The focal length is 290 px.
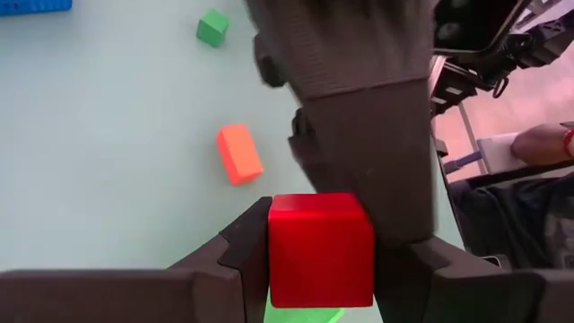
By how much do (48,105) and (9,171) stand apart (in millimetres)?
71

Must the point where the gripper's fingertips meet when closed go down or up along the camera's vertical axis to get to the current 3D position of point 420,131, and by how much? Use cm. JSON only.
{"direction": "up", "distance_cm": 2.7}

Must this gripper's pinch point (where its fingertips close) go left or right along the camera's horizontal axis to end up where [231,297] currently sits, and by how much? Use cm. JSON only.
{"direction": "left", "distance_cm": 2.1}

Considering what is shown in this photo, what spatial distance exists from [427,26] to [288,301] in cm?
8.2

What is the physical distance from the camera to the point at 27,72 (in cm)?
27.7

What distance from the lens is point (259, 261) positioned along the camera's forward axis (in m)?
0.08

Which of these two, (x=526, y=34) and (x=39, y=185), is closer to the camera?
(x=39, y=185)

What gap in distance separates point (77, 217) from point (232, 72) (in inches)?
9.59

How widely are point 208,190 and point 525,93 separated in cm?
244.8

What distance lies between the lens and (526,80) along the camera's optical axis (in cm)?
198.1

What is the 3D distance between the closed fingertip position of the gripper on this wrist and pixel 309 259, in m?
0.03

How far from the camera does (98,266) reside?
244 mm

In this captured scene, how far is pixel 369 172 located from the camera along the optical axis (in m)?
0.07

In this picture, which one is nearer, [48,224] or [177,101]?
[48,224]

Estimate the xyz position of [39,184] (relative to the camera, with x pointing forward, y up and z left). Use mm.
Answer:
(248, -17, 216)

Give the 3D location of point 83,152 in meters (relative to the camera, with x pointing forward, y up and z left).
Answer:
(0.273, 0.011, 0.195)

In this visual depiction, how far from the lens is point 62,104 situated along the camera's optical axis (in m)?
0.28

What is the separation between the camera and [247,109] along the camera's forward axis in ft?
1.23

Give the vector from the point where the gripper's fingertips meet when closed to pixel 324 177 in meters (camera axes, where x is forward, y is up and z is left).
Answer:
(0.025, 0.013, -0.006)

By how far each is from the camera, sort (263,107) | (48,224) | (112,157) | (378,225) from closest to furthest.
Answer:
(378,225)
(48,224)
(112,157)
(263,107)

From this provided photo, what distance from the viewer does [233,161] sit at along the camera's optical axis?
31.2 cm

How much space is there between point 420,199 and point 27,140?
32.5 centimetres

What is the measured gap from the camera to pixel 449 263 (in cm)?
6.0

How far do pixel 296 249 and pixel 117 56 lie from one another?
13.45 inches

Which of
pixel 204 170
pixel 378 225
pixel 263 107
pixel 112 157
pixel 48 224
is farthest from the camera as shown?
pixel 263 107

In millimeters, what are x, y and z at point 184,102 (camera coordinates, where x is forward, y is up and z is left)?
(340, 72, 123)

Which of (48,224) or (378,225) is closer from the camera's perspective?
(378,225)
